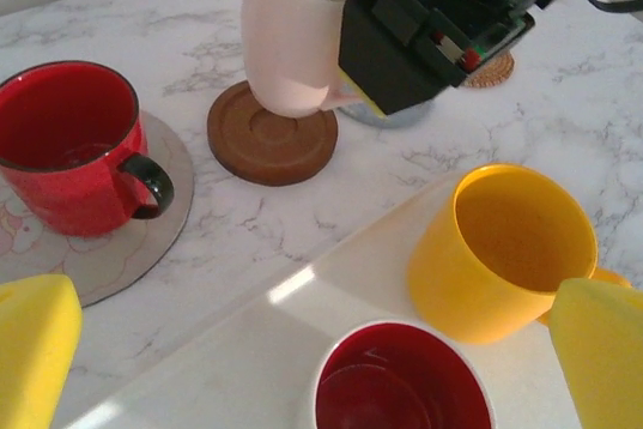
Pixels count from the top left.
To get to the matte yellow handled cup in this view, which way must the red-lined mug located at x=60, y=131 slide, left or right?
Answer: right
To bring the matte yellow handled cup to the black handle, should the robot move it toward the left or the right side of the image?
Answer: left
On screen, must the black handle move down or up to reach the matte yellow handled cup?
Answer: down
